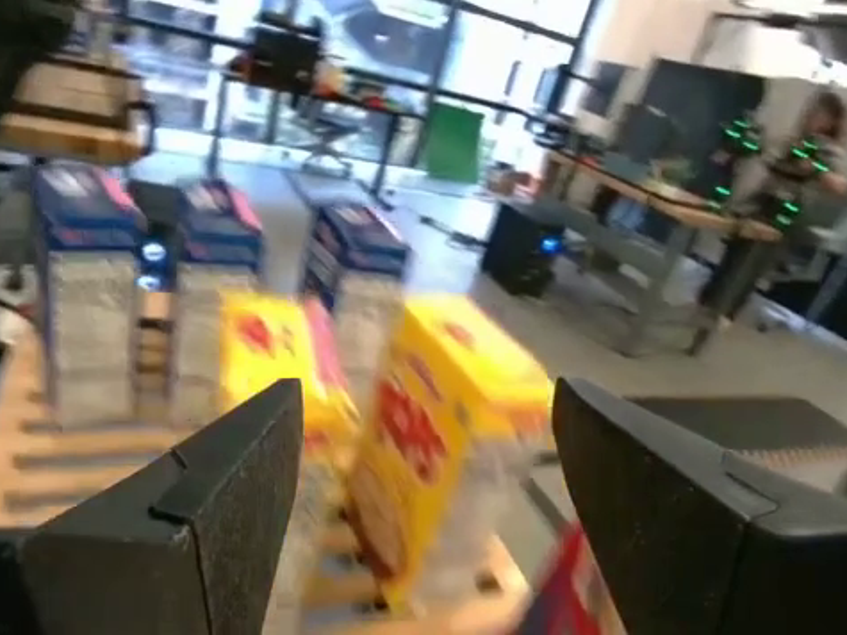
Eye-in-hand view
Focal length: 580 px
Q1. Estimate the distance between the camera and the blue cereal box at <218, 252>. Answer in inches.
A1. About 11.4 inches

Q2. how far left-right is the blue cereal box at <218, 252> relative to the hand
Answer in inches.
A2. Left 3.7 inches

